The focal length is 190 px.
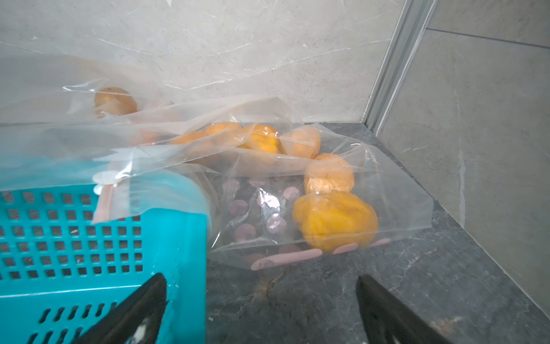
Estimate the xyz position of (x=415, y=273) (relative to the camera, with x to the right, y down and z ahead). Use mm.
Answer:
(158, 99, 201)

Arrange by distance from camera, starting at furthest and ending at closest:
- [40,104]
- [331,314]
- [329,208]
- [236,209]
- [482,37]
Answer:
1. [40,104]
2. [482,37]
3. [236,209]
4. [329,208]
5. [331,314]

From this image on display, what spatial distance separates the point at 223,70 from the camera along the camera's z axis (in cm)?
39.6

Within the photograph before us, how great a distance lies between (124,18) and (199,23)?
0.128 metres

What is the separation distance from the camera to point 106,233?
15.4cm

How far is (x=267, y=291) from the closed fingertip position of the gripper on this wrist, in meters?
0.103

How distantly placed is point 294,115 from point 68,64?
1.517ft

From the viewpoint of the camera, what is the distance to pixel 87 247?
6.12 inches

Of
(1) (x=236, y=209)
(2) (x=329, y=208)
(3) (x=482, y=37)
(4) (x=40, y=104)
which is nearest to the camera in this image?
(2) (x=329, y=208)

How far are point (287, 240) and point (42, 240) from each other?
211 mm

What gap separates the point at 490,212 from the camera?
0.893 ft

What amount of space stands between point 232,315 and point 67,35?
508mm

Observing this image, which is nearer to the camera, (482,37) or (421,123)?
(482,37)

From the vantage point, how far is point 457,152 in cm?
31.2

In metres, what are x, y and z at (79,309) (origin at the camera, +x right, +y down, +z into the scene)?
(-0.150, 0.103, 0.155)

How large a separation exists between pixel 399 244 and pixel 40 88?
2.214 ft

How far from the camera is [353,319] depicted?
0.170m

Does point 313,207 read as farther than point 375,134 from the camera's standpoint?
No

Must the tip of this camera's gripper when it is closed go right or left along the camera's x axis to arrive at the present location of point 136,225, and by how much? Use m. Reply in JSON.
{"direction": "left", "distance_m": 0.102}

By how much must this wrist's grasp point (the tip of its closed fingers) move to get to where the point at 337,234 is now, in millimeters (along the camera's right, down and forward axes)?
(74, 9, 103)

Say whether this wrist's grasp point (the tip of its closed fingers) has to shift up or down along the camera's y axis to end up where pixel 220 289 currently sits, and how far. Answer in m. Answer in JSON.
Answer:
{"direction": "down", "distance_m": 0.052}

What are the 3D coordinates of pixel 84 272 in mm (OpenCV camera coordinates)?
(-157, 81, 167)

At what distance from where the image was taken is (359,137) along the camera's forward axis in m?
0.411

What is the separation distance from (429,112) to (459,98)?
4.7 cm

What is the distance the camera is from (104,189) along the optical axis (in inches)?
4.93

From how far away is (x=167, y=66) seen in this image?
1.262ft

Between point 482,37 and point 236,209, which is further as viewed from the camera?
point 482,37
